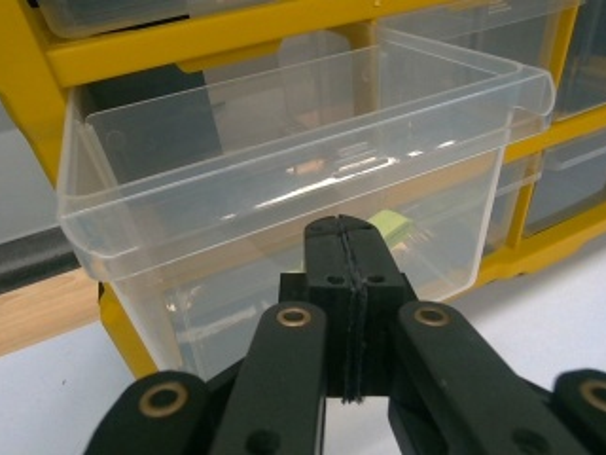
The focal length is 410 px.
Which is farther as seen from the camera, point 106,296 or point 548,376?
point 548,376

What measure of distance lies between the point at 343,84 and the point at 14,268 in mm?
1415

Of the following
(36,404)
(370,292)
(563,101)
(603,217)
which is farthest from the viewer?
(603,217)

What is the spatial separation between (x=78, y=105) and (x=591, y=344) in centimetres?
32.4

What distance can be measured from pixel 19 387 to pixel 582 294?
0.408m

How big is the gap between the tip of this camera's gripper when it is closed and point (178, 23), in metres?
0.095

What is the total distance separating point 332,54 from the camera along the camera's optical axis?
0.179 meters

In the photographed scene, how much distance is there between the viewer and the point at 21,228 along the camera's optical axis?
1.293 meters

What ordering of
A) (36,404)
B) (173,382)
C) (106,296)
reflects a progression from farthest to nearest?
1. (36,404)
2. (106,296)
3. (173,382)

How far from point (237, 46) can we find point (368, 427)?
0.711 feet

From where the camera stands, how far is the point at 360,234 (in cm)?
11.4

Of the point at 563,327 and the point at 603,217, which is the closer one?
the point at 563,327

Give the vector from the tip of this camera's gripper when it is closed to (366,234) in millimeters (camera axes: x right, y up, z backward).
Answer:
(10, 6, -1)

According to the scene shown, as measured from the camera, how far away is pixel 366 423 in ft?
0.806

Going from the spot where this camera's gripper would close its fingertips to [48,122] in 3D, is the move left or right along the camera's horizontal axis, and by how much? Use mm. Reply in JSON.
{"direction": "left", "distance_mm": 90}

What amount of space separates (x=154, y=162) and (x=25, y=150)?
124.8 centimetres

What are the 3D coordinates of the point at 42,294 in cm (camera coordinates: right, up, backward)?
(-24.3, -6.3, -37.6)

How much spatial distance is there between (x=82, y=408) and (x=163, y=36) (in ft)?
0.801

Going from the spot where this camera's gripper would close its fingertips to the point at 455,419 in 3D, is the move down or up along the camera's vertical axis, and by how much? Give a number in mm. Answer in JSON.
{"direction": "down", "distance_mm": 18}

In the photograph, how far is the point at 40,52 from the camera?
120 millimetres

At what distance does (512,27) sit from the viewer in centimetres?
20.2

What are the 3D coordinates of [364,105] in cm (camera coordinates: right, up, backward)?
(2.9, 5.8, -19.5)

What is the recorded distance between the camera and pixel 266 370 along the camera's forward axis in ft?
0.201

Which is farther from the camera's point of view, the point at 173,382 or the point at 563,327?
the point at 563,327

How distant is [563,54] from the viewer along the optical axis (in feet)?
0.744

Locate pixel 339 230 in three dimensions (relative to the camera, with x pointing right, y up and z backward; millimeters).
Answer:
(11, -1, -120)

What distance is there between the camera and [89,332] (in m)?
0.311
